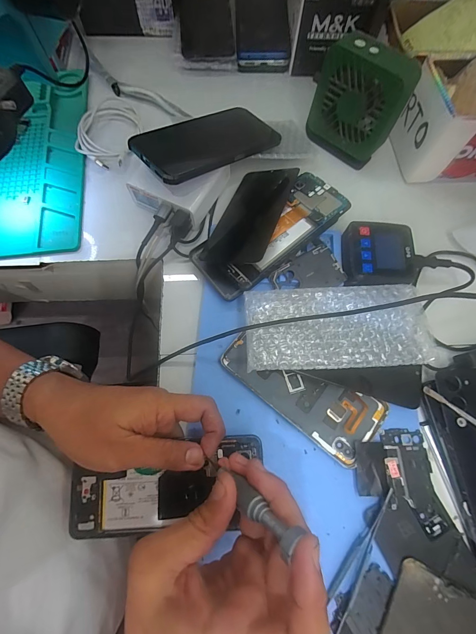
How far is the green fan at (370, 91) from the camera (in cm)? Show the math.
Opposite edges: (386, 44), (326, 151)
Physical span ≈ 14.5 cm
Span in pixels = √((386 - 326)² + (151 - 44)²) = 123 px
Focal length ≈ 310 px
Distance = focal length · physical span / span in pixels = 310 · 14.5 / 123 = 36.5 cm
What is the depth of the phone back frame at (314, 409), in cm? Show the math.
Opposite edges: (227, 347), (371, 441)
Physical span ≈ 16.9 cm
Span in pixels = √((371 - 227)² + (441 - 347)²) = 172 px
Distance = focal length · physical span / span in pixels = 310 · 16.9 / 172 = 30.5 cm
